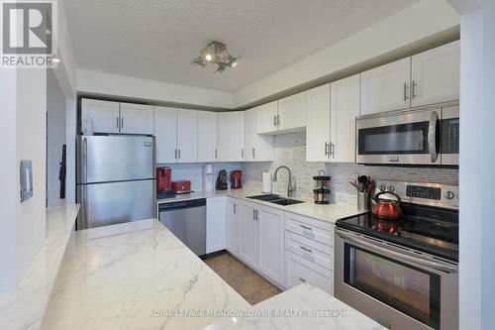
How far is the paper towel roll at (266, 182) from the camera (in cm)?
338.1
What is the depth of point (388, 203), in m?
1.857
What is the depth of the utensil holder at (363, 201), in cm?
215.2
